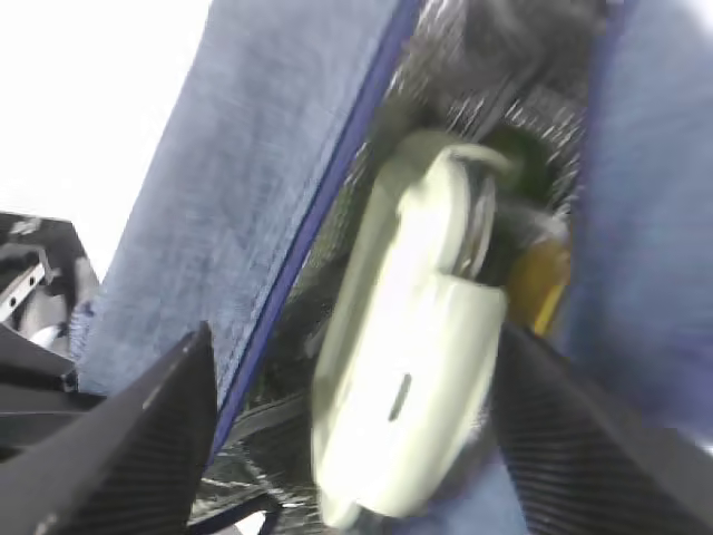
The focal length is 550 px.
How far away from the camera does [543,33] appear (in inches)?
11.56

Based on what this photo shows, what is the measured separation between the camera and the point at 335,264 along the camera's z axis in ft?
0.876

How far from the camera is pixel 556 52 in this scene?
289 millimetres

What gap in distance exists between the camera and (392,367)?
17.7cm

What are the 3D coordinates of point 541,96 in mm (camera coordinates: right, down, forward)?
(97, -80, 291)

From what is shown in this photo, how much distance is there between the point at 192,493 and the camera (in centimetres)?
10.6

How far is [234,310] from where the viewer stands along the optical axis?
6.96 inches

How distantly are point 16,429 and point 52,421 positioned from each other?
0.038ft

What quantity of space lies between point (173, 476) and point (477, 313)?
0.095m

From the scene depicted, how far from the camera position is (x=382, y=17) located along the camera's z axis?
13.5cm

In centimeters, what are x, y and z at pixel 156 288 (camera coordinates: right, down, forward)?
(-6.3, 1.3, 17.2)

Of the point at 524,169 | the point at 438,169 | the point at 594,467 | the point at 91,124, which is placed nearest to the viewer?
the point at 594,467

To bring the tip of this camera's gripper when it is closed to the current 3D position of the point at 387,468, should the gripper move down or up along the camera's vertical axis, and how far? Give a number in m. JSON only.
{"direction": "down", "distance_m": 0.046}

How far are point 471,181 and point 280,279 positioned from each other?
0.069m

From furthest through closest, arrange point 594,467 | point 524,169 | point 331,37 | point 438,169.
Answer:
1. point 524,169
2. point 438,169
3. point 331,37
4. point 594,467

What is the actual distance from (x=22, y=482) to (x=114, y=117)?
1.935 feet

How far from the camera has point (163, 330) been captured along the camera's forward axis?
0.582ft

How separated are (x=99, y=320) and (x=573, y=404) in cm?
14.6

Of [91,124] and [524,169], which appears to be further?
[91,124]

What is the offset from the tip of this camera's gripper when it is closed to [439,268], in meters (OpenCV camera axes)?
(0.026, -0.019, 0.048)

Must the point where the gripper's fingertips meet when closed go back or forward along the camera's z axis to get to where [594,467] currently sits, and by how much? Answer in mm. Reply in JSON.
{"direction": "back", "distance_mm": 45}

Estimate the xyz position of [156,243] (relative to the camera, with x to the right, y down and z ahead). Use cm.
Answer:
(-6.1, -0.1, 16.6)

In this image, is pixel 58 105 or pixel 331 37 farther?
pixel 58 105

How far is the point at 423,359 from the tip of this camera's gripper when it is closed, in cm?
5.1

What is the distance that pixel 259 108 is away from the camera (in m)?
0.148

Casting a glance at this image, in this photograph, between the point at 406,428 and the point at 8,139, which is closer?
the point at 406,428

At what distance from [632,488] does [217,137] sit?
0.127m
